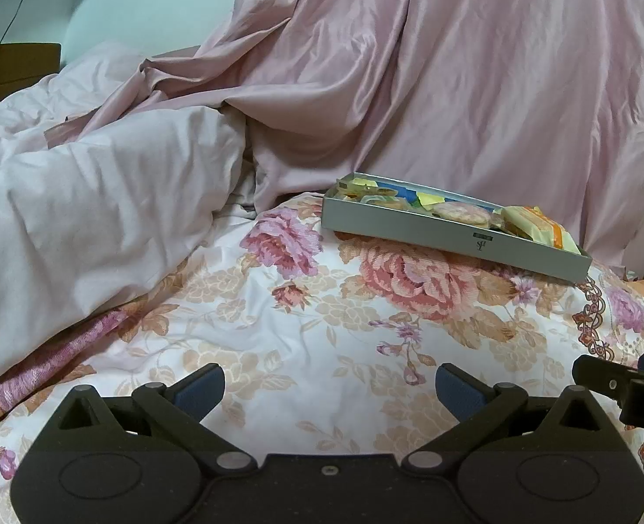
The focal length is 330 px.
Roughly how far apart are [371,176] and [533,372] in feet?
1.407

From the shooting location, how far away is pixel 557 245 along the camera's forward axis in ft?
1.112

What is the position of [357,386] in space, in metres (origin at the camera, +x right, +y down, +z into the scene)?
(0.028, 0.097, 0.244)

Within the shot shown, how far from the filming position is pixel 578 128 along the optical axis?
526 millimetres

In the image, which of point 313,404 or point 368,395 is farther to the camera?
point 368,395

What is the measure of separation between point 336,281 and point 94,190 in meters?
0.279

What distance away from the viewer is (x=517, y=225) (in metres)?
0.381

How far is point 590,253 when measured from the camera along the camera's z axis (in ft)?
2.009

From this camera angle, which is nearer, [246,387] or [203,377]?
[203,377]

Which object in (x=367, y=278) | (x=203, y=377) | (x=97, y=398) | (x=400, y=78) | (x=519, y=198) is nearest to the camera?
(x=97, y=398)

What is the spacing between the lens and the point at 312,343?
0.289 m

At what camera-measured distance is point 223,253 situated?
0.421m

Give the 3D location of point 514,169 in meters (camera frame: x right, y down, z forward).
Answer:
(0.409, -0.208, 0.594)

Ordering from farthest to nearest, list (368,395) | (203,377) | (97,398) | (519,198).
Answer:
(519,198) → (368,395) → (203,377) → (97,398)

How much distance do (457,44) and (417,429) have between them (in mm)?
750

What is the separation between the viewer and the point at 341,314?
338 mm

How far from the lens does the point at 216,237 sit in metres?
0.441

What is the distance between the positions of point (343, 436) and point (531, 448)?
6.60 inches

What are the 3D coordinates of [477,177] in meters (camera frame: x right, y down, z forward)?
(0.324, -0.183, 0.617)

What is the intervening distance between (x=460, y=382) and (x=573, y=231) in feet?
2.629

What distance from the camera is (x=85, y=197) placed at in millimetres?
208

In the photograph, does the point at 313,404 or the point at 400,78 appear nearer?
the point at 313,404

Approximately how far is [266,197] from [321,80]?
0.725 feet
